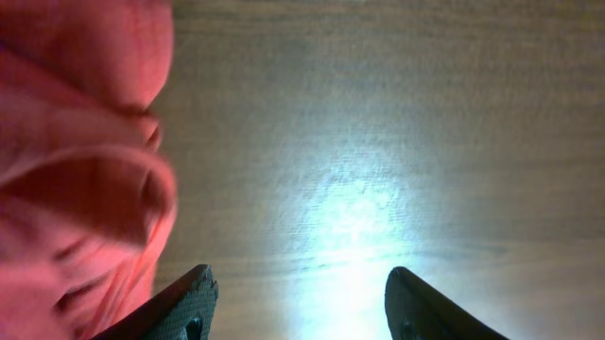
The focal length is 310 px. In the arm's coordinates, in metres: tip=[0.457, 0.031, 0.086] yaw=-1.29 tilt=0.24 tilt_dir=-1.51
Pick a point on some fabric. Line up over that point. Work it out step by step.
Fabric: at (89, 204)
Going straight down, the gripper lands at: (263, 158)
Gap right in the image ≈ -0.077 m
Gap up in the image ≈ 0.003 m
Image right, in the arm's axes = (cos(yaw), sin(yaw)) = (cos(-1.29), sin(-1.29)) = (0.277, -0.961)
Image up, in the arm's axes = (-sin(yaw), cos(yaw)) = (0.961, 0.277)
Move = gap right · image right + gap up · image up = -0.077 · (0.277, -0.961) + 0.003 · (0.961, 0.277) = (-0.018, 0.075) m
Target = tip + move = (0.457, 0.031) + (-0.018, 0.075) = (0.439, 0.106) m
Length of the move = √((-0.018)² + 0.075²) = 0.077 m
Lined up before moving (within 0.02 m)? 0.077 ≥ 0.02, so no
